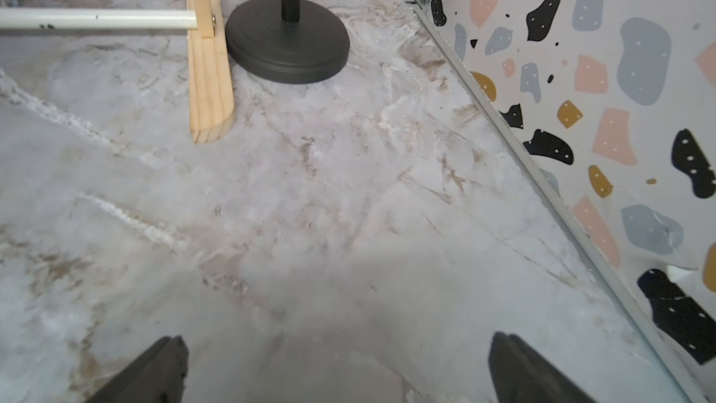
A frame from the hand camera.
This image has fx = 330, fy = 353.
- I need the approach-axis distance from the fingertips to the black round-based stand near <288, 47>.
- Roughly 21 centimetres.
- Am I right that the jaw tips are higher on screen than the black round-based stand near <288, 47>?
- No.
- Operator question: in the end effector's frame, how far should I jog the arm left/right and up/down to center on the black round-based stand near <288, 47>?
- Shift 4 centimetres left and 5 centimetres up.
